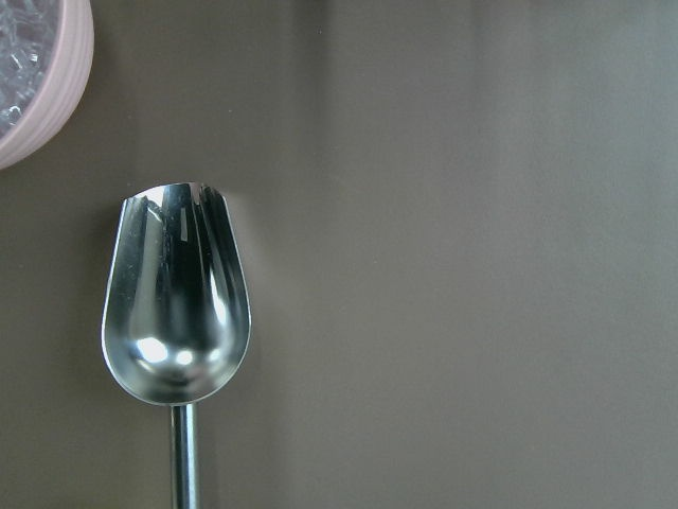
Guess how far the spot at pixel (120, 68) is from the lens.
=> 342 millimeters
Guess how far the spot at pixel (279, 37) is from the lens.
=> 340 millimeters
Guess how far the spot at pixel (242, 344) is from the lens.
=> 318 millimeters
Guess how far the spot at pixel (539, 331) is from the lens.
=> 352 millimeters
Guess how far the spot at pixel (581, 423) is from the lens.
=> 356 millimeters
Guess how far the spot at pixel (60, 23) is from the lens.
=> 248 millimeters
